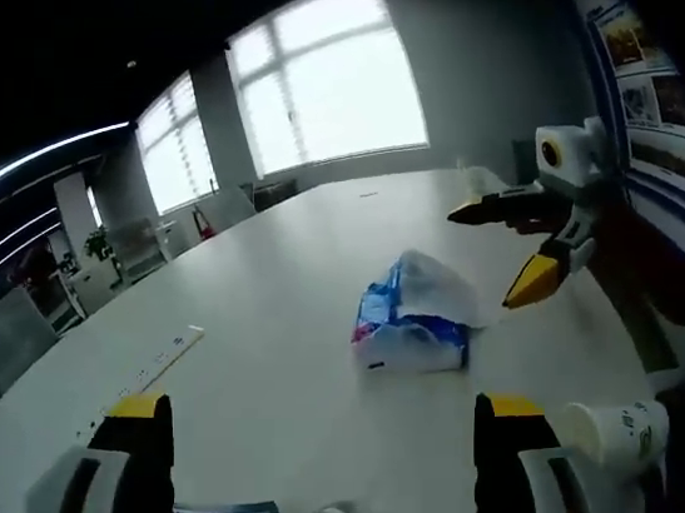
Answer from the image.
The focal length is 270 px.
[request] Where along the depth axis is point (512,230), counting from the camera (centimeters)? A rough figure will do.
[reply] About 46 centimeters.
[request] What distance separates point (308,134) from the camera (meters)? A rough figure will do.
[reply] About 2.36 meters.
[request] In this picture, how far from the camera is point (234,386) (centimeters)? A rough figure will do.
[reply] About 25 centimeters.
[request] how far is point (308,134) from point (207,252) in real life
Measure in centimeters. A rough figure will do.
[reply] About 192 centimeters.
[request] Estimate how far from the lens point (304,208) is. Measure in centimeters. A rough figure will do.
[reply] About 112 centimeters.
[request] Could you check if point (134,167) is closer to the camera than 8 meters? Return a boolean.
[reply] True
